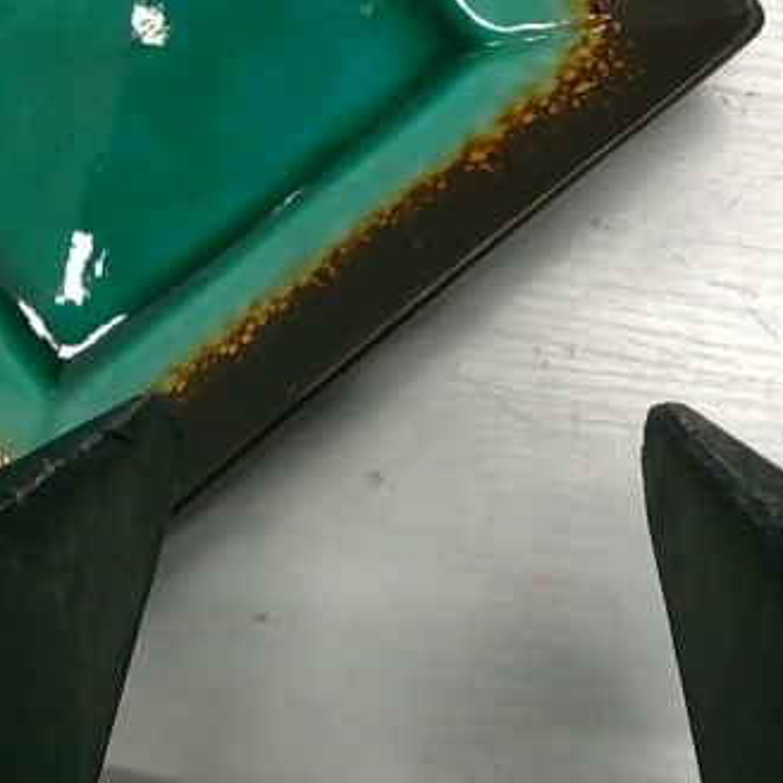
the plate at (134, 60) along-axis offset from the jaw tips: 10.4 centimetres
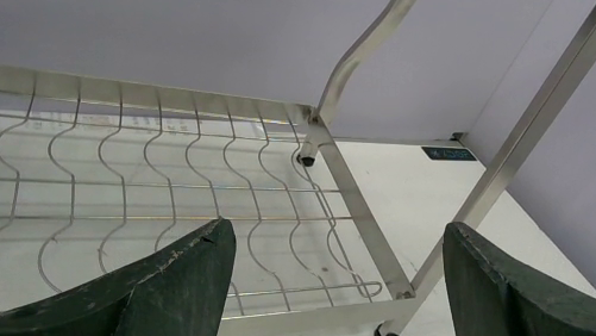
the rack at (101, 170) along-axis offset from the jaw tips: 21.7 centimetres
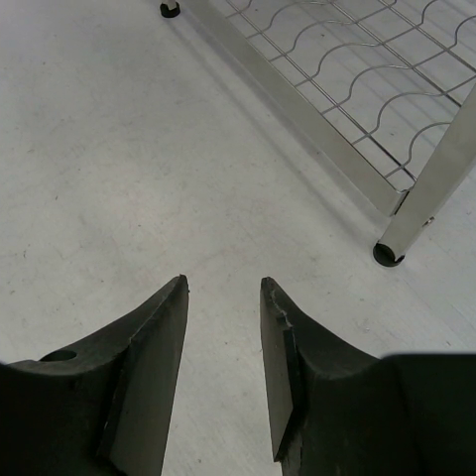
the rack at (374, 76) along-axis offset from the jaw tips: 30.1 centimetres
